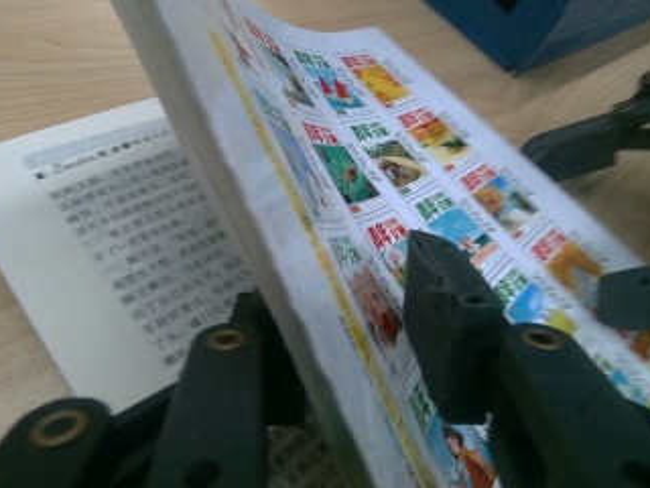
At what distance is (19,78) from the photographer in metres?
0.16

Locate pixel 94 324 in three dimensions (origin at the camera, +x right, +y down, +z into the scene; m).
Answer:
(-0.065, 0.023, 0.122)

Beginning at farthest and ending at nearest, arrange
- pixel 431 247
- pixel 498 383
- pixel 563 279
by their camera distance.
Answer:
pixel 563 279 → pixel 431 247 → pixel 498 383

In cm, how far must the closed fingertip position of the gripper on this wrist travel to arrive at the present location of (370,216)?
4.4

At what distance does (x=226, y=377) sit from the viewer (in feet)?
0.21

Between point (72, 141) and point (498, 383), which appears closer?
point (498, 383)

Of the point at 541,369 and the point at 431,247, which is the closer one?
the point at 541,369

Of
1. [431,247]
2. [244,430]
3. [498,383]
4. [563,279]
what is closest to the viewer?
[244,430]

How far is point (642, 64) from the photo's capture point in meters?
0.33

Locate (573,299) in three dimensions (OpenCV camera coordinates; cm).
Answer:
(9.0, 2.0, 16.2)

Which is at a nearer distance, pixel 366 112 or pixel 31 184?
pixel 31 184

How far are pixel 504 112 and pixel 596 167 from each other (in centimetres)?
5.9

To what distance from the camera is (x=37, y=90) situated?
0.16m

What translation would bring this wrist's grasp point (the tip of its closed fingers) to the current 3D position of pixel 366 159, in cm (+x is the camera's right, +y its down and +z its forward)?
(0.9, -4.0, 5.6)

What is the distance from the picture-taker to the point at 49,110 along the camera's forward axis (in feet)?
0.51

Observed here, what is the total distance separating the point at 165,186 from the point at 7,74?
2.97 inches

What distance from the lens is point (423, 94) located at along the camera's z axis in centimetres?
20.7

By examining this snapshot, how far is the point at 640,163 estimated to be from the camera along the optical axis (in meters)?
0.25

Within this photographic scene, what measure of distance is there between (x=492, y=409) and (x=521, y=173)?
144 millimetres

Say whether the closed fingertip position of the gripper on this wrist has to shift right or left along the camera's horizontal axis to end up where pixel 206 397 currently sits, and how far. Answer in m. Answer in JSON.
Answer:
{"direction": "left", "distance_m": 0.023}

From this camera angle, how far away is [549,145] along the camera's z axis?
19.7cm

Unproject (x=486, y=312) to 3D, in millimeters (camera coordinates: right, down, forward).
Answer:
(27, 11, 74)

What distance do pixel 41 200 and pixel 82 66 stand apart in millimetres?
68

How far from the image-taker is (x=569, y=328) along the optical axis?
154mm

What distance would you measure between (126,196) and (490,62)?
0.738 feet

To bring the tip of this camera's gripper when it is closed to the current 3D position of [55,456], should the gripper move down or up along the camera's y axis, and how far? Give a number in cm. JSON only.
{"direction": "down", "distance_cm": 1.7}
